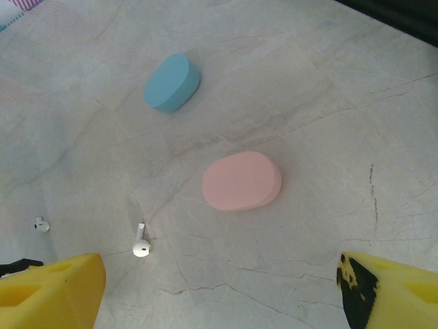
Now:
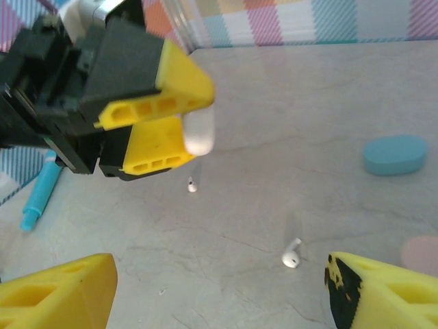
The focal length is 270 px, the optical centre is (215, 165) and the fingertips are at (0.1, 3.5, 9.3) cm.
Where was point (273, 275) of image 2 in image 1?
[139, 271]
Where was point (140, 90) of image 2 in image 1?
out of view
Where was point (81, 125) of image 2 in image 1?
out of view
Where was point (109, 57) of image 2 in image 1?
out of view
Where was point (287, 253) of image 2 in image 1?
[136, 246]
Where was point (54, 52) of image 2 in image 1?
out of view
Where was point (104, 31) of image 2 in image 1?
out of view
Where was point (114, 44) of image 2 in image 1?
out of view
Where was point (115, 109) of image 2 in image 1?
out of view
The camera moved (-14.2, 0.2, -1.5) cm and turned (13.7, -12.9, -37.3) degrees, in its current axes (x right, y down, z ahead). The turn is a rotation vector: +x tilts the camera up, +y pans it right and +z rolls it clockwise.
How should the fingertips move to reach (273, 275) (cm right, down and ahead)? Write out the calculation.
In image 1: (139, 271)
Lens distortion: small
With the camera's turn undone = (139, 271) rotated by (-13.7, 12.9, 37.3) degrees = (123, 285)
Shift in x = 123 - 273 = -150 px
Pixels from centre = 123 - 215 = -92 px
Depth = (focal length · move right - pixels from centre · move ahead) / shift = (270 · (-14.2) - (-92) · (-1.5)) / (-150) = (-3834 - 138) / (-150) = -3972 / (-150) = 26.5 cm
Right of the camera = (x - centre x) · depth / focal length = (273 - 215) · 26.5 / 270 = 5.7 cm
Down from the camera = (y - centre y) · depth / focal length = (275 - 165) · 26.5 / 270 = 10.8 cm
Offset = (right, down, depth) - fingertips = (5.7, 10.8, 26.5) - (0.1, 3.5, 9.3) = (5.6, 7.3, 17.2) cm
Is that point where the fingertips would close? no
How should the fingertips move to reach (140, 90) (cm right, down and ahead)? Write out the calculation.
In image 1: out of view, so can't triangulate
Depth by eye ≈ 12.7 cm
Right of the camera = (x - centre x) · depth / focal length = (140 - 215) · 12.7 / 270 = -3.5 cm
Down from the camera = (y - centre y) · depth / focal length = (90 - 165) · 12.7 / 270 = -3.5 cm
Offset = (right, down, depth) - fingertips = (-3.5, -3.5, 12.7) - (0.1, 3.5, 9.3) = (-3.6, -7.0, 3.4) cm
Is that point where the fingertips would close? no
